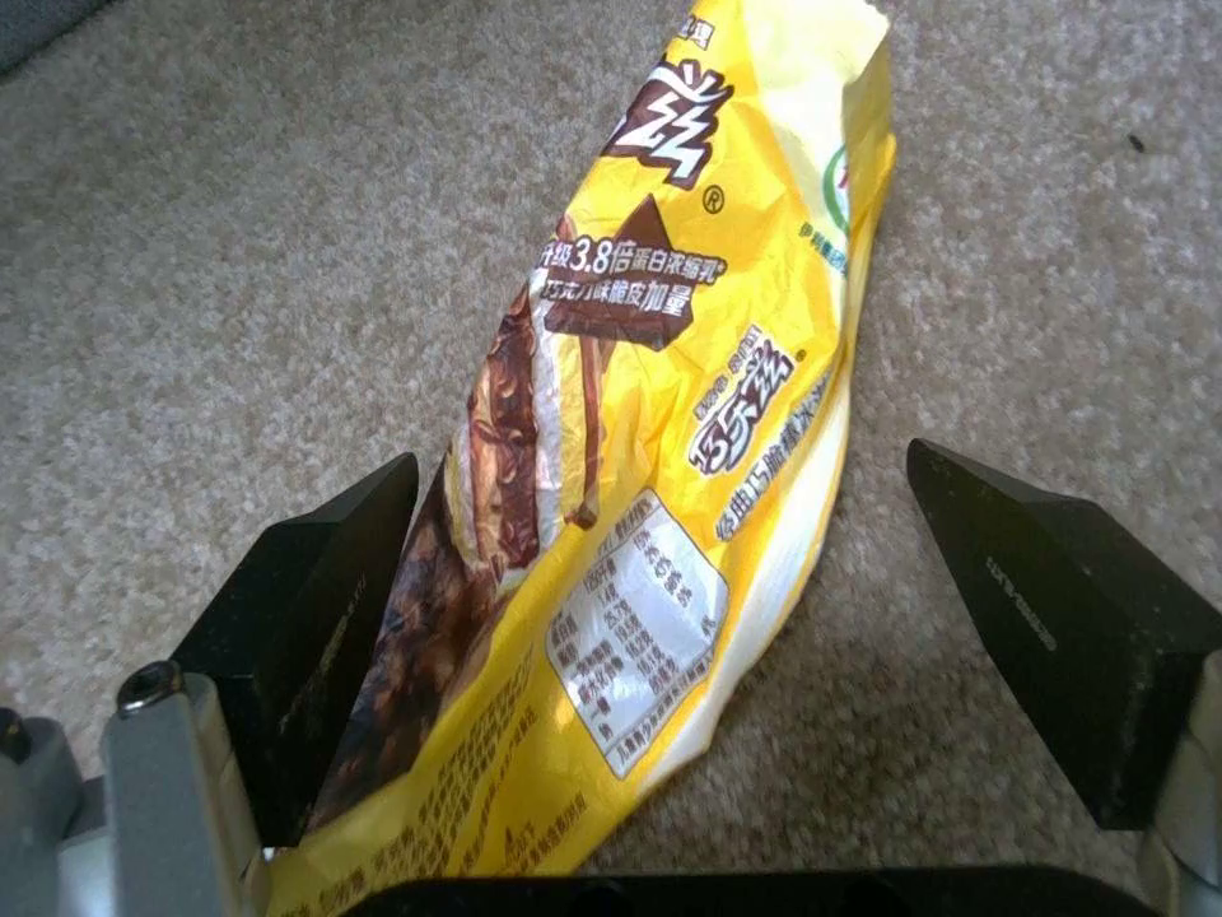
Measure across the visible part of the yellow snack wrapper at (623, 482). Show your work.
Real size: about 7.2 cm
Edges: (468, 417), (815, 564)
Size in the image = sqrt((815 - 468)^2 + (564 - 417)^2) = 377 px
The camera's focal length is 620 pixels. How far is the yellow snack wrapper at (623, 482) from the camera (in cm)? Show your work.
Distance = focal length * real size / size in the image = 620 * 7.2 / 377 = 11.8 cm
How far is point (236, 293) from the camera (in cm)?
17.2
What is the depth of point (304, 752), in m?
0.086
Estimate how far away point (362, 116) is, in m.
0.185
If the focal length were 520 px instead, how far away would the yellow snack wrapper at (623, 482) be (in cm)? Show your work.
Distance = focal length * real size / size in the image = 520 * 7.2 / 377 = 9.9 cm
